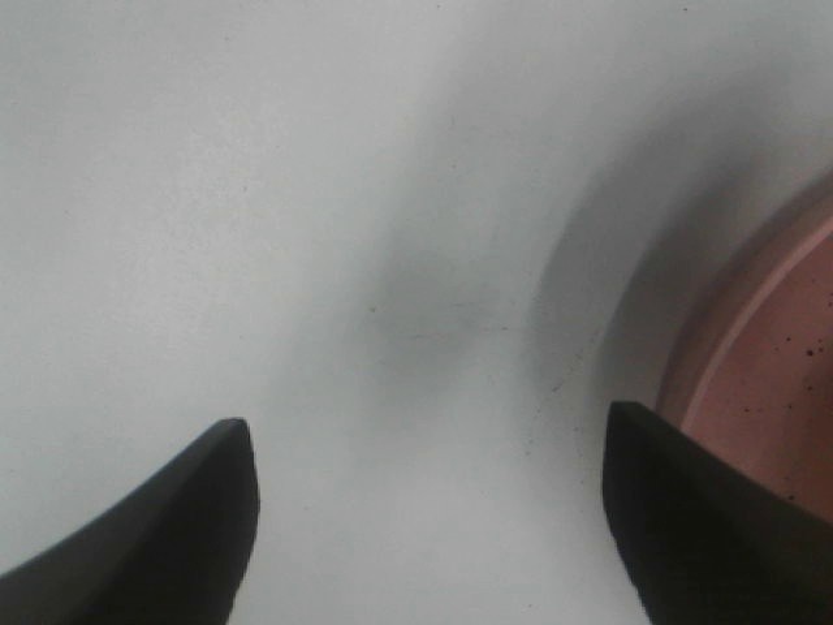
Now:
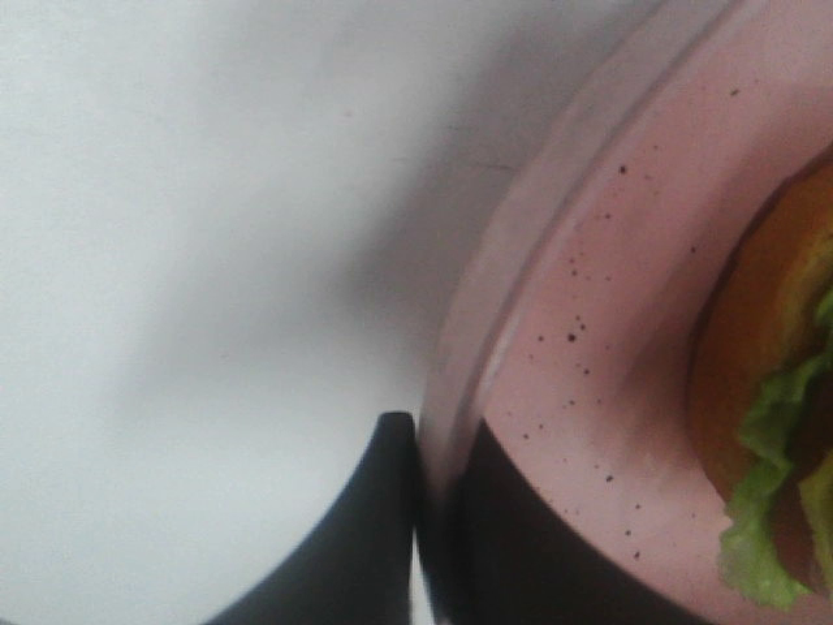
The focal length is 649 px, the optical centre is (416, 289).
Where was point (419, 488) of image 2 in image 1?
on the gripper
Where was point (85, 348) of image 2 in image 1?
hidden
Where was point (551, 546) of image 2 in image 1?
on the gripper
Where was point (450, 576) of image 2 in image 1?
on the gripper
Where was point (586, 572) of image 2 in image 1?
on the gripper
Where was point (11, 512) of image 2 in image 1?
out of view
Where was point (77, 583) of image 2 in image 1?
out of view
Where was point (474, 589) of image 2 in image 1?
on the gripper
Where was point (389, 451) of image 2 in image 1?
on the gripper
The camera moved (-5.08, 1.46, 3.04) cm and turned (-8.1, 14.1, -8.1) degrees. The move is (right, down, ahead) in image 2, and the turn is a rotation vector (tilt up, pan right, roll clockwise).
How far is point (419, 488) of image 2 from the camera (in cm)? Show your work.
Match in image 1: it moves with the camera, so can't triangulate
Depth by eye ≈ 10.2 cm
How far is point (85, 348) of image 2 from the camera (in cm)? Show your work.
Match in image 1: hidden, so can't triangulate
Depth by eye ≈ 16.5 cm
